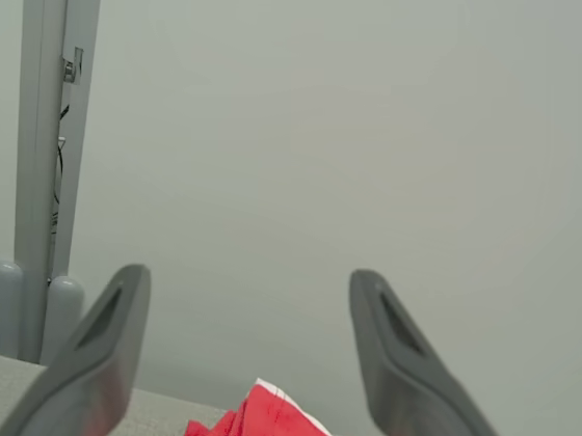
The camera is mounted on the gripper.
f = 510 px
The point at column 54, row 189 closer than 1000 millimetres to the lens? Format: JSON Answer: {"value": true}
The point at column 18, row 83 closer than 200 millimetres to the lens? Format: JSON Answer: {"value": false}
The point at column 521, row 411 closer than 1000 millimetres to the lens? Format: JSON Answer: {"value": true}
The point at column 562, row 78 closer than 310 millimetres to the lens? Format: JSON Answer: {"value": false}
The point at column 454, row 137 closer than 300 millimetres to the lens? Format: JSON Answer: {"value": false}
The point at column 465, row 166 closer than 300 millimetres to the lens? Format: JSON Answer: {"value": false}
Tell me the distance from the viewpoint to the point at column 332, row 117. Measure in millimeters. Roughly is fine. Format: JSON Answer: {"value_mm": 488}
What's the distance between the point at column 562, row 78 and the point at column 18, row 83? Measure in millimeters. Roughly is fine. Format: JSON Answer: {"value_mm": 499}
